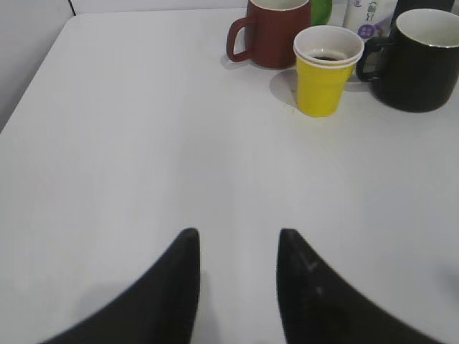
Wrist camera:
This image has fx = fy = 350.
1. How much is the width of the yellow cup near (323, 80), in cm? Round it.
I'd say 6 cm.
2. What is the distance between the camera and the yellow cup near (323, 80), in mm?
Estimated at 371 mm.
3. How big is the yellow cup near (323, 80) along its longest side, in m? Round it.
Roughly 0.10 m.
